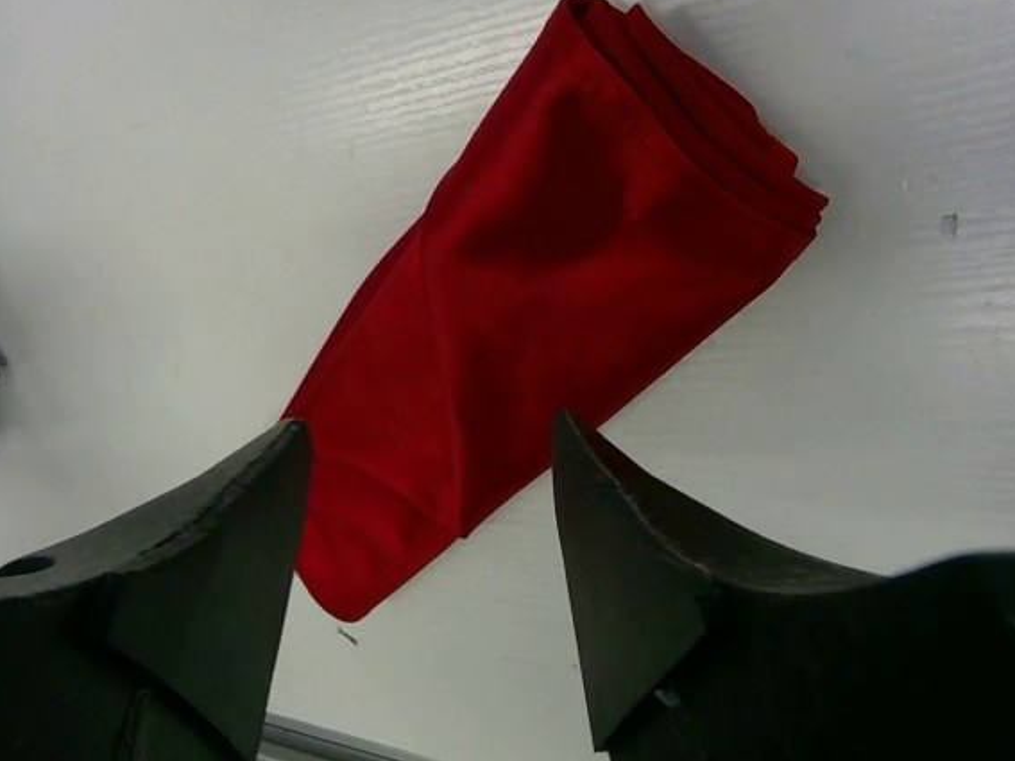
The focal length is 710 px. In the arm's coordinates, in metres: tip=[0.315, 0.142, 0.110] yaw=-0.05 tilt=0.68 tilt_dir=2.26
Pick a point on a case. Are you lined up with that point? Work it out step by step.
Case: pixel (559, 264)
Going straight down, the gripper lands at: (543, 331)
Gap right in the image ~ 0.004 m
Gap up in the image ~ 0.020 m
Image right, in the arm's axes = (cos(yaw), sin(yaw)) = (cos(-0.05), sin(-0.05)) = (0.999, -0.050)
Image up, in the arm's axes = (-sin(yaw), cos(yaw)) = (0.050, 0.999)
Move = gap right * image right + gap up * image up = 0.004 * (0.999, -0.050) + 0.020 * (0.050, 0.999) = (0.005, 0.020) m
New position = tip + move = (0.315, 0.142) + (0.005, 0.020) = (0.320, 0.162) m
Distance to move = sqrt(0.005**2 + 0.020**2) = 0.021 m
Lined up (within 0.02 m)? 0.021 >= 0.02, so no
